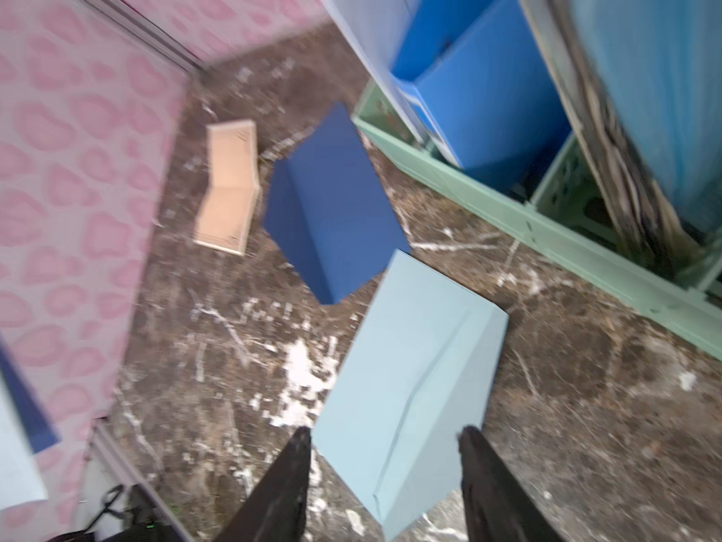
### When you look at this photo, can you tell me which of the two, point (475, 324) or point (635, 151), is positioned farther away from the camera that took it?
Point (475, 324).

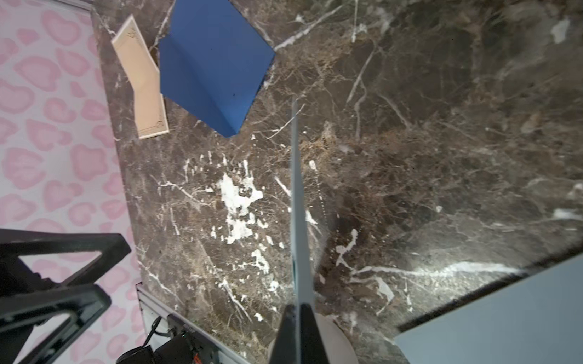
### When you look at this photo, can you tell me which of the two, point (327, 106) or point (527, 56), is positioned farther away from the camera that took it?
Point (327, 106).

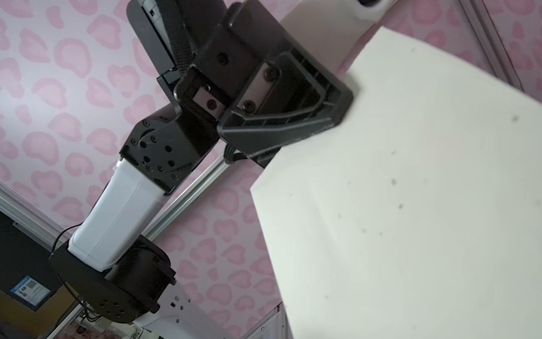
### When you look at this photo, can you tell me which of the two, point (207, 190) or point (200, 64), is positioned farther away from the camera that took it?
Point (207, 190).

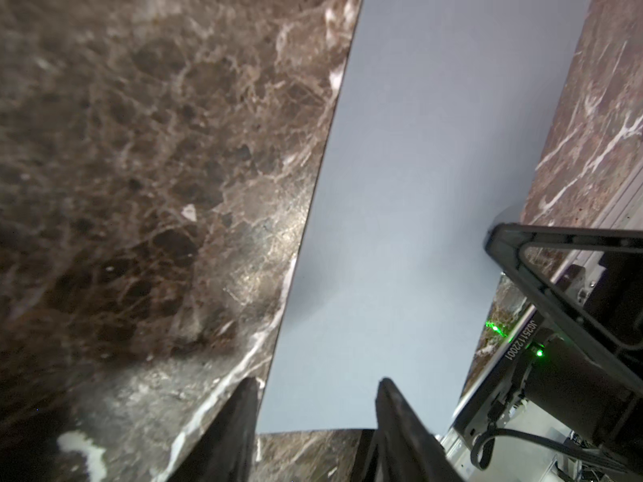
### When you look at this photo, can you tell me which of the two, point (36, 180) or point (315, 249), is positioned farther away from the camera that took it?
Point (315, 249).

